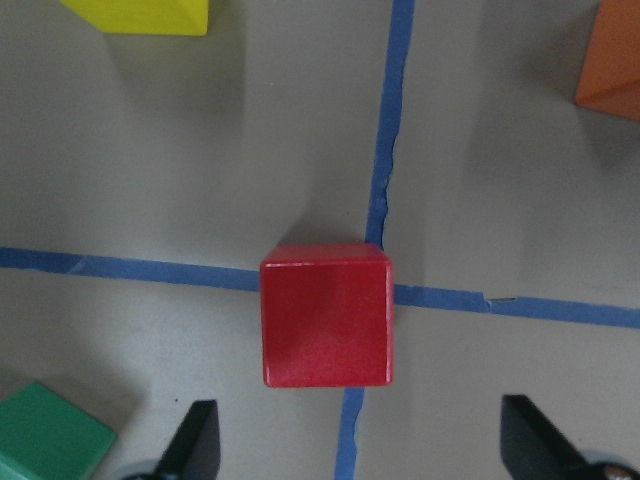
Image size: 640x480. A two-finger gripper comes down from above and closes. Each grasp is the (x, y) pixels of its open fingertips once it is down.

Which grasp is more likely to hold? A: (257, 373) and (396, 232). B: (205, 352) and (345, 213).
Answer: A

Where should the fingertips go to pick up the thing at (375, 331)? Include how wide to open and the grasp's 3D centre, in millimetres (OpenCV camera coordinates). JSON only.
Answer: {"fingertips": [[243, 305], [407, 303]], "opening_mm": 71, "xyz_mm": [1, 28, 202]}

